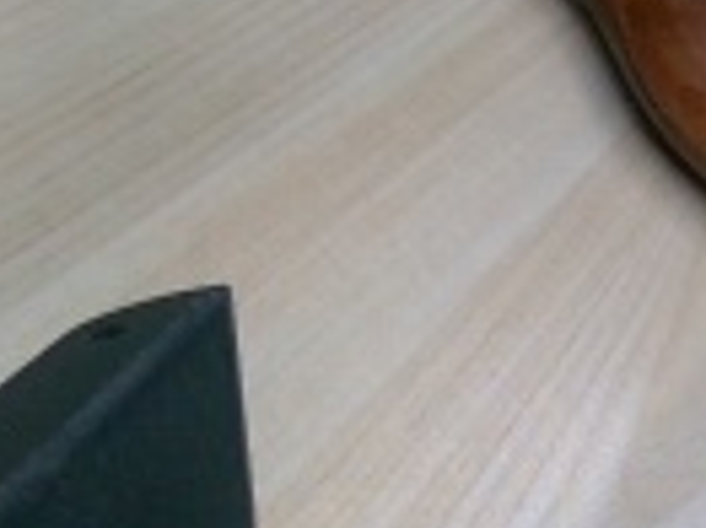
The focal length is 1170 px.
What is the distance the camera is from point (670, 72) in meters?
0.188

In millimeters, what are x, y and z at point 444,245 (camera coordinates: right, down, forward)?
(13, -3, 167)

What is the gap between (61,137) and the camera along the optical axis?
158mm

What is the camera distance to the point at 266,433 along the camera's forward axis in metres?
0.145

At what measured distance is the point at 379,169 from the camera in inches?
6.73

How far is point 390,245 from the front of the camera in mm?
164

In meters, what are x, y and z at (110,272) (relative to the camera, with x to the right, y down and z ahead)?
(-0.028, 0.001, 0.150)

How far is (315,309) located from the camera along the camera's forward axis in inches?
6.13

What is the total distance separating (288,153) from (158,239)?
0.076 feet

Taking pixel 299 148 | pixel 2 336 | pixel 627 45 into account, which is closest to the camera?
pixel 2 336

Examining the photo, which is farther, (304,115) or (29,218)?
(304,115)

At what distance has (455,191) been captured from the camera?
0.173m

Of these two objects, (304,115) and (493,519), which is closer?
(493,519)

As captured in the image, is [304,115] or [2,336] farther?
[304,115]

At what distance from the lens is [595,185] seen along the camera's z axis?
0.183 meters

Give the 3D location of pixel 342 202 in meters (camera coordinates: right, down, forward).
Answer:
(-0.001, -0.008, 0.166)

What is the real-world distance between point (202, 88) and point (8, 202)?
3.1 cm

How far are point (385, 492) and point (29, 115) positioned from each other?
6.4cm

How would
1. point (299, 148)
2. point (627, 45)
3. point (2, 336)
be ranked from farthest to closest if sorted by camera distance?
1. point (627, 45)
2. point (299, 148)
3. point (2, 336)

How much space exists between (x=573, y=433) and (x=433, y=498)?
23mm

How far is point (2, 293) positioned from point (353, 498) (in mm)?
46

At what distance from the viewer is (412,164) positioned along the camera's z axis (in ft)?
0.569
